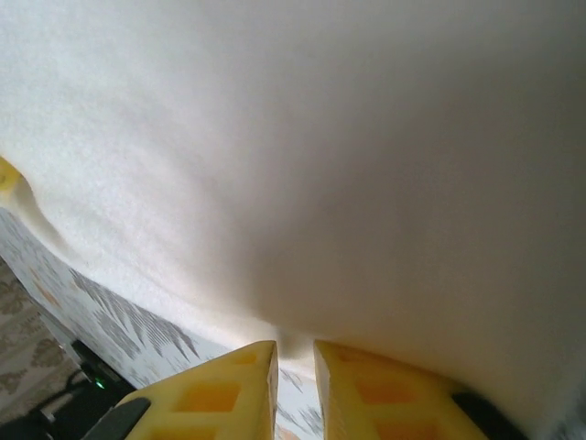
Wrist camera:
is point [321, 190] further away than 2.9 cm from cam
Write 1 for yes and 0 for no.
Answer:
1
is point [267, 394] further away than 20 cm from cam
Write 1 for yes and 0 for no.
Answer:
0
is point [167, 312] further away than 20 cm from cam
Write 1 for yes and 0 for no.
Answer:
0
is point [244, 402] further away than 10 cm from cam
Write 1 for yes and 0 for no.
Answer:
0
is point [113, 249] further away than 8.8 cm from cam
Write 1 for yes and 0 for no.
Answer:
1
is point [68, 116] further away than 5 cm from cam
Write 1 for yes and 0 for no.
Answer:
1
